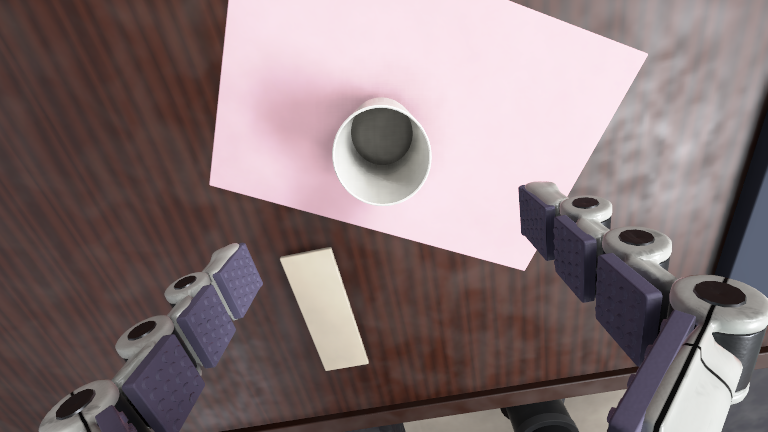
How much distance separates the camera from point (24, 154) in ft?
1.13

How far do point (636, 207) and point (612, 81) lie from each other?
0.464ft

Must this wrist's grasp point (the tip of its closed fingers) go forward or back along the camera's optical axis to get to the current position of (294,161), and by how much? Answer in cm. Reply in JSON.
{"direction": "forward", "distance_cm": 19.6}

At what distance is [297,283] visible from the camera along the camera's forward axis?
400mm

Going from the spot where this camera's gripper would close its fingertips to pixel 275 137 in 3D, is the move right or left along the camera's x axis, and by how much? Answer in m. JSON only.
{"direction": "left", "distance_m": 0.104}

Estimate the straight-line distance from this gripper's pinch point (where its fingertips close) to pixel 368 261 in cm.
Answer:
25.4

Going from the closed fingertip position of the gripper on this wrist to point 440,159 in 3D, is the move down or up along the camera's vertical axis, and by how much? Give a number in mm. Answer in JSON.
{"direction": "up", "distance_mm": 65}

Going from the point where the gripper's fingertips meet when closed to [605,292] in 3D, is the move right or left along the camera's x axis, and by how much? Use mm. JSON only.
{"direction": "right", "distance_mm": 59}

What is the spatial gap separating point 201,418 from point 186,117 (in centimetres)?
44.1

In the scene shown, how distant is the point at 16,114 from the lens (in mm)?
328

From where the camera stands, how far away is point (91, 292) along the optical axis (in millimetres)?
415

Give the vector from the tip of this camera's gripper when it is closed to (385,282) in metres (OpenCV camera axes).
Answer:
(0.002, 0.070, 0.262)

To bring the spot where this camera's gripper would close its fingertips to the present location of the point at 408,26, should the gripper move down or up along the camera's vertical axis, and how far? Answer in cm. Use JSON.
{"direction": "up", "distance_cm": 17.1}

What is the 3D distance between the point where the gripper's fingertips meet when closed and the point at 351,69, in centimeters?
21.5

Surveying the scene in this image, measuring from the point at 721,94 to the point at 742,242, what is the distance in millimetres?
164

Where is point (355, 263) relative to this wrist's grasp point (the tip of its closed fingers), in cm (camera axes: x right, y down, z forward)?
(-3.2, 4.6, 25.0)

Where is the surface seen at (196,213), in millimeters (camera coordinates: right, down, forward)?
(-201, -3, 372)

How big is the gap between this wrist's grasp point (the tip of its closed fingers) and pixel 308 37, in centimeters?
23.1

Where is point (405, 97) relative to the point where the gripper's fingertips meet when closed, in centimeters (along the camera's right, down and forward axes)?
(2.0, -11.9, 17.1)

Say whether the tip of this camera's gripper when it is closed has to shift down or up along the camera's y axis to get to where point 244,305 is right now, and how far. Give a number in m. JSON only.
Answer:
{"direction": "down", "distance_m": 0.027}
